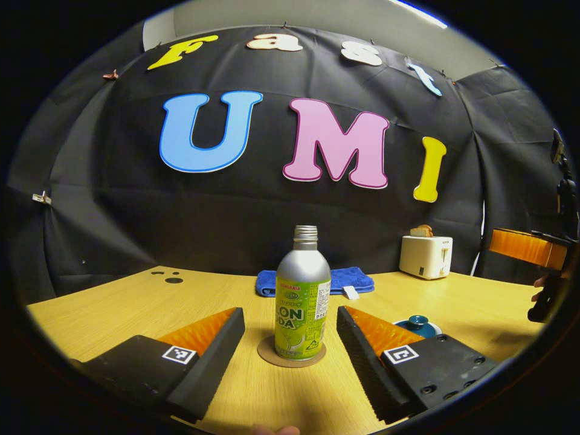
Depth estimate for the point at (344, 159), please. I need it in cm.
54.9 centimetres

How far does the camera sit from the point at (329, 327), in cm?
26.2 centimetres

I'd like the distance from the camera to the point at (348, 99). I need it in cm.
53.3 centimetres

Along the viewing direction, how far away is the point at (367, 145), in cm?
55.3 centimetres

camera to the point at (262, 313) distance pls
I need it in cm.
32.0 centimetres

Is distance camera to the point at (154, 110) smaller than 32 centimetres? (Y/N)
N

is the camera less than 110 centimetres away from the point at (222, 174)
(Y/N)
Y

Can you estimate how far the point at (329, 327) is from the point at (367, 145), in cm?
58.2 centimetres

